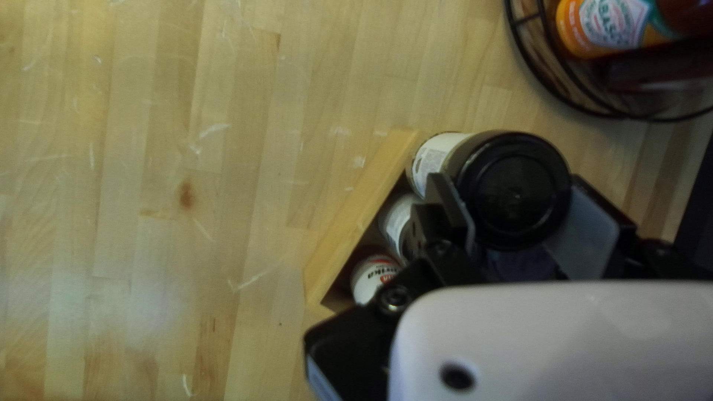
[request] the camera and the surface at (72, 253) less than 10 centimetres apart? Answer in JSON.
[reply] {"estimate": false}
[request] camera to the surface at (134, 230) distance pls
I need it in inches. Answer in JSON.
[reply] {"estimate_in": 11.9}
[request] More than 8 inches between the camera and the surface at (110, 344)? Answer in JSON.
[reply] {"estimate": true}
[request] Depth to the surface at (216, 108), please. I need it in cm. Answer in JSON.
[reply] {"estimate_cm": 29.5}
